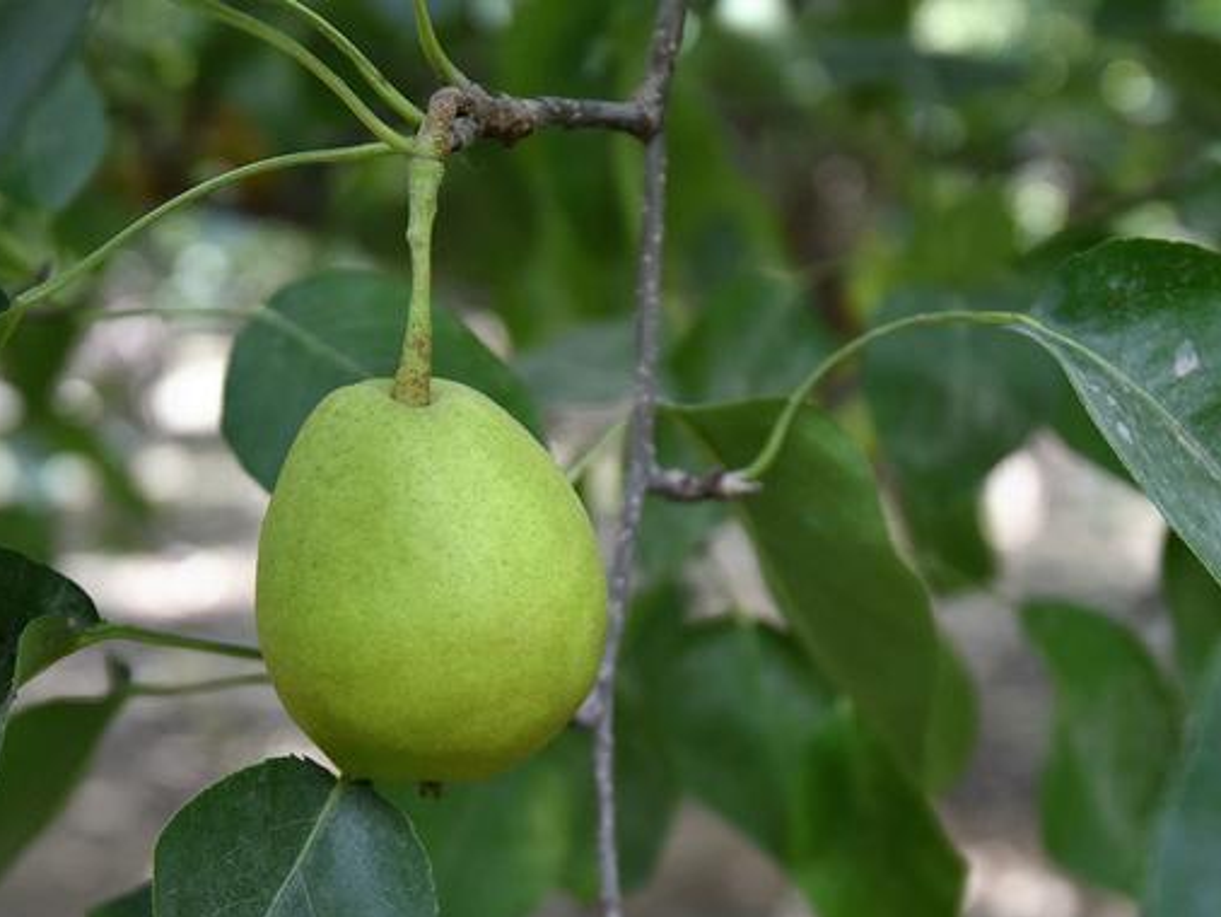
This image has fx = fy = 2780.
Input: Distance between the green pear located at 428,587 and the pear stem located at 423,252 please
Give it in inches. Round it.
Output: Roughly 2 inches.
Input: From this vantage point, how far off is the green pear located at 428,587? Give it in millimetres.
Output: Approximately 388 millimetres.
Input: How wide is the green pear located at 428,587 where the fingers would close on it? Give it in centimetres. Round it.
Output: Approximately 6 centimetres.
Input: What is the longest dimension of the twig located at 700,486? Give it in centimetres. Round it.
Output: around 2 centimetres
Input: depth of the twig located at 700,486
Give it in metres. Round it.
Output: The depth is 0.50 metres.
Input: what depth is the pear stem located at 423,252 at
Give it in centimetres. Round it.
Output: 41 centimetres from the camera.
